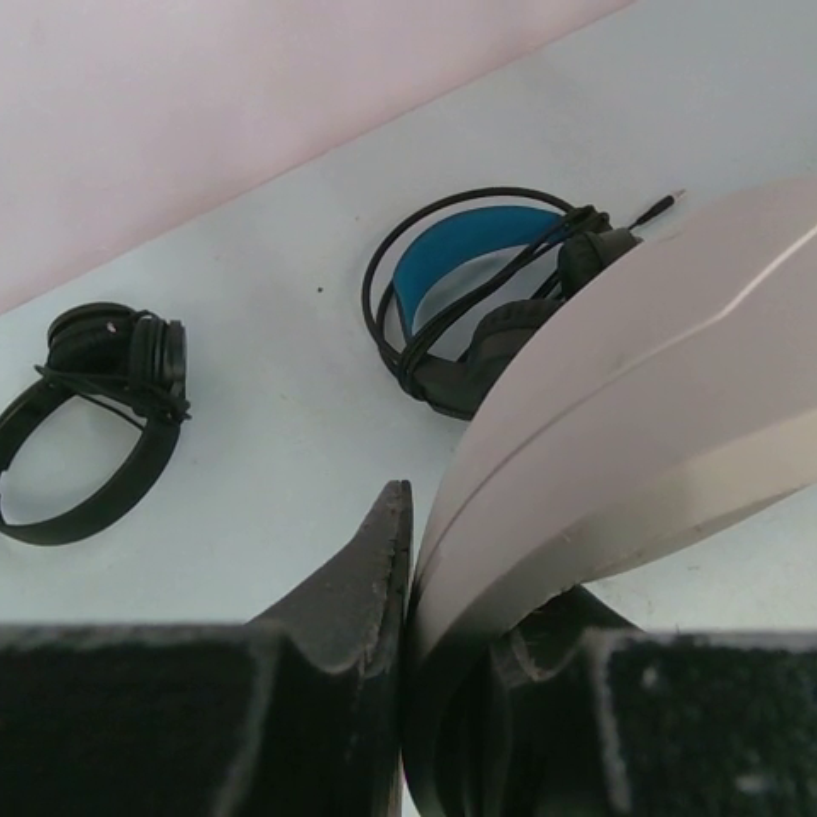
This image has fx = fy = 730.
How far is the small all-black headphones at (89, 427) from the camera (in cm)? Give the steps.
True span ≈ 16.6 cm
Opposite edges: (21, 540), (157, 315)
Span in the image = √((157 - 21)² + (540 - 315)²) = 263 px
Distance from the camera = focal length × true span / span in the image = 730 × 16.6 / 263 = 46.1 cm
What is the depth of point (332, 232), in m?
0.594
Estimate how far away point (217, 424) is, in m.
0.521
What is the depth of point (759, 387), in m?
0.064
